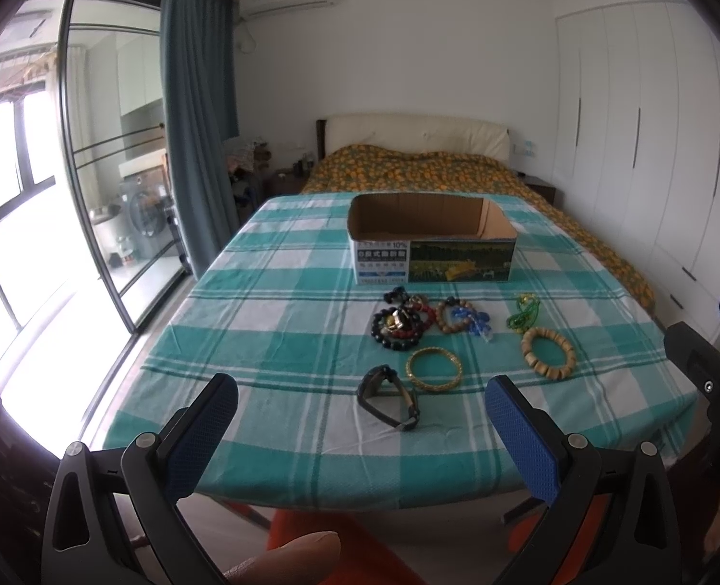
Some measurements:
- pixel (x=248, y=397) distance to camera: 31 cm
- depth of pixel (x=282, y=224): 74 cm
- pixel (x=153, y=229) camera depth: 208 cm
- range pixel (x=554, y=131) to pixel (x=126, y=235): 435 cm
